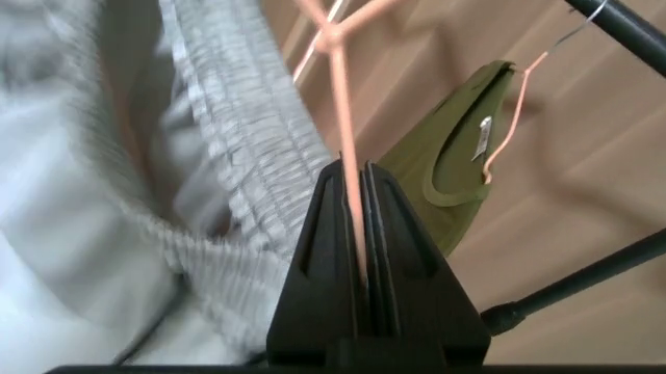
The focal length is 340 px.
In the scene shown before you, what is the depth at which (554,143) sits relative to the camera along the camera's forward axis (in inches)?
18.55

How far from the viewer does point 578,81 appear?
426 mm

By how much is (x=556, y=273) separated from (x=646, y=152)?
23.6cm

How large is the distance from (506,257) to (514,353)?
0.823 feet

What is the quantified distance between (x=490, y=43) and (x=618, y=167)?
0.795 ft

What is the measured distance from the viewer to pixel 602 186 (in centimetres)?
46.6

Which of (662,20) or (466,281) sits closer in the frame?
(662,20)

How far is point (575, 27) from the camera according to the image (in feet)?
1.335

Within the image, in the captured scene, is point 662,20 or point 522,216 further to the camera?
point 522,216

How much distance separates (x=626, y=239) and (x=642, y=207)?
5.5cm

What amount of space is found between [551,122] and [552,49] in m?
0.097

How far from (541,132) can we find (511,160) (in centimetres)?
5.8

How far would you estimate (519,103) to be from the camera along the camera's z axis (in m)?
0.460

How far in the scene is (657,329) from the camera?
52.2cm

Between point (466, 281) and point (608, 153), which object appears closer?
point (608, 153)

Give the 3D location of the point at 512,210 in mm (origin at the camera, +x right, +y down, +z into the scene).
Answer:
(301, 38, 547)

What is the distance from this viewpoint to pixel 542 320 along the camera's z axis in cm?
62.0

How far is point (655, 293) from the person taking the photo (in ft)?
1.636

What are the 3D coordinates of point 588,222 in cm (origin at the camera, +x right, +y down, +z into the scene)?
(39.1, 5.4, 49.8)

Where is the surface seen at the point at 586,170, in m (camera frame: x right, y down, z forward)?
(0.363, -0.023, 0.466)

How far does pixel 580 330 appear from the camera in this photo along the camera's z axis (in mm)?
588
